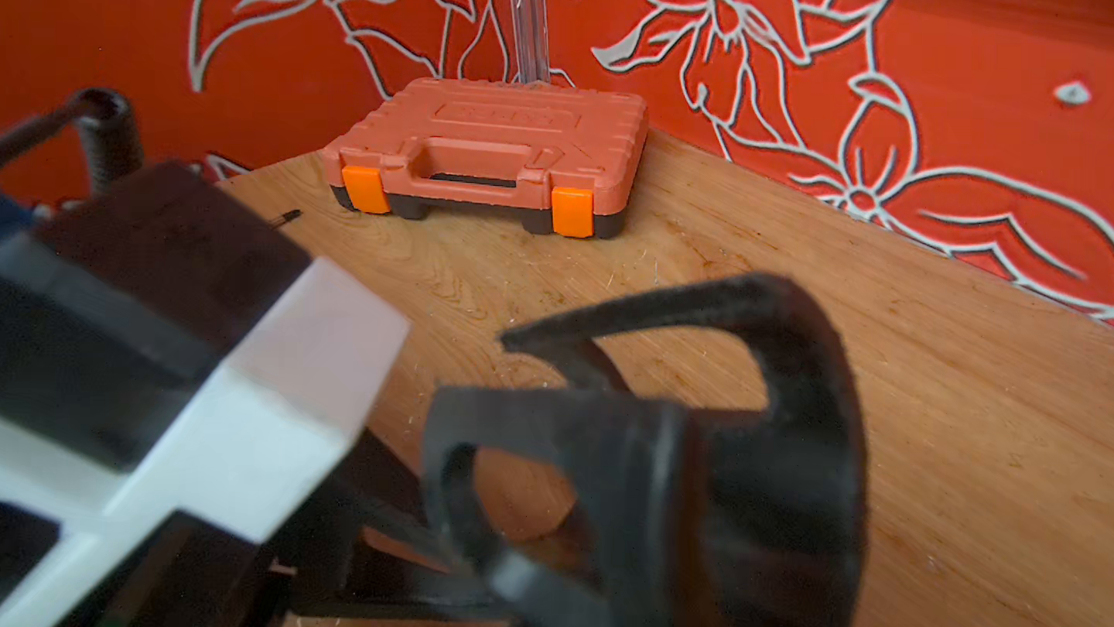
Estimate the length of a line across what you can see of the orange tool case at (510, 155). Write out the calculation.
Real size ≈ 27.4 cm
Edges: (341, 135), (636, 170)
Size in the image = √((636 − 341)² + (170 − 135)²) = 297 px
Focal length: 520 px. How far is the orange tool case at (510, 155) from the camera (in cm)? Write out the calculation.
Depth = focal length × real size ÷ size in the image = 520 × 27.4 ÷ 297 = 48.0 cm
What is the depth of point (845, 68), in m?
0.49
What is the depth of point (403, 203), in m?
0.46
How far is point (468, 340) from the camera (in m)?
0.36
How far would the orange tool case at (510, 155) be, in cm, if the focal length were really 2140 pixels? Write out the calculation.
Depth = focal length × real size ÷ size in the image = 2140 × 27.4 ÷ 297 = 197.4 cm
